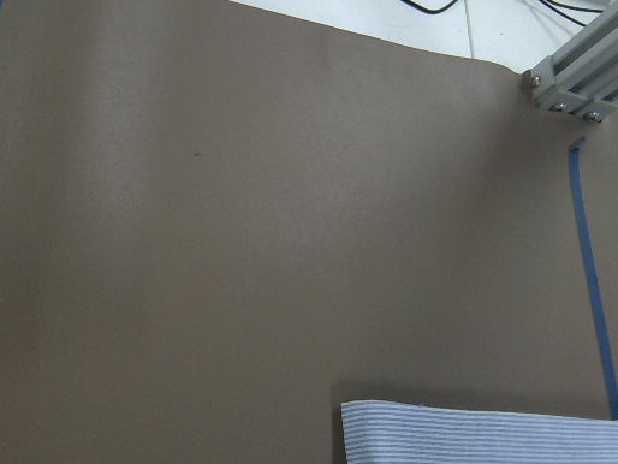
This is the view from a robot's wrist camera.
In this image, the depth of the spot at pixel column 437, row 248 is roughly 353 mm.
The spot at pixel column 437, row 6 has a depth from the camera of 595 mm.
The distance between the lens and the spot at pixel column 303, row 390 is 292 mm.
